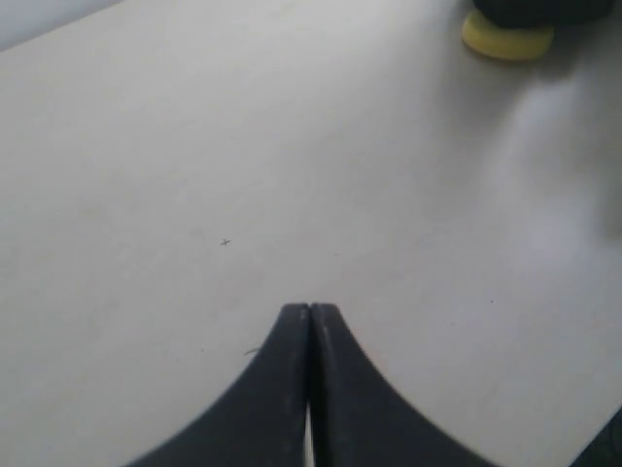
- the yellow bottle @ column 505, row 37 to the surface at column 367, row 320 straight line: 0.38 m
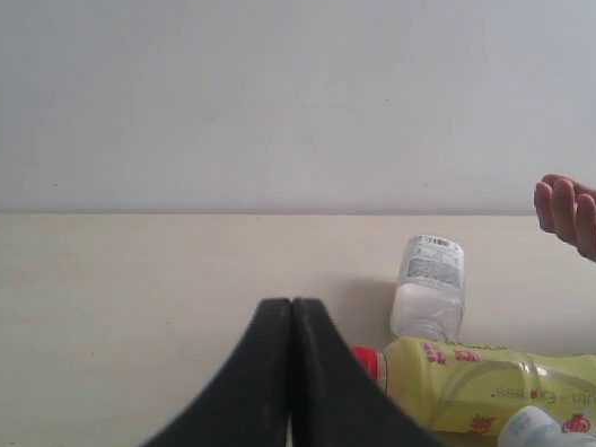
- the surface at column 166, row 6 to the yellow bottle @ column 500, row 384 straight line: 0.49 m
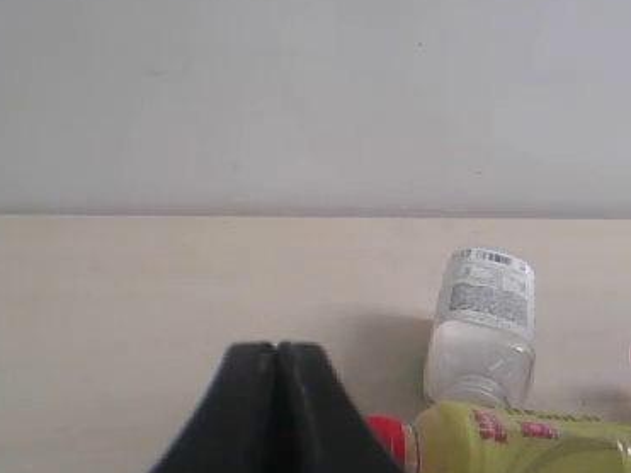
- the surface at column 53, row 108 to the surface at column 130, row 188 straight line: 0.10 m
